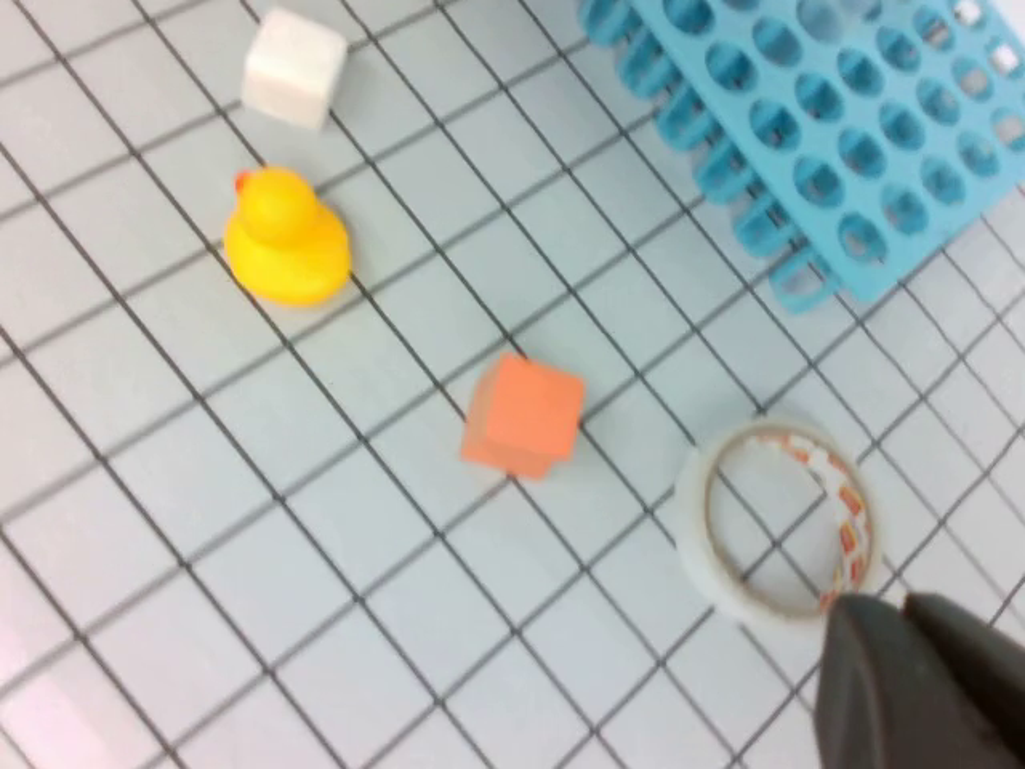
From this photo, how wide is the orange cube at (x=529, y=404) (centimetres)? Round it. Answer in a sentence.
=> The estimated width of the orange cube at (x=529, y=404) is 4 centimeters.
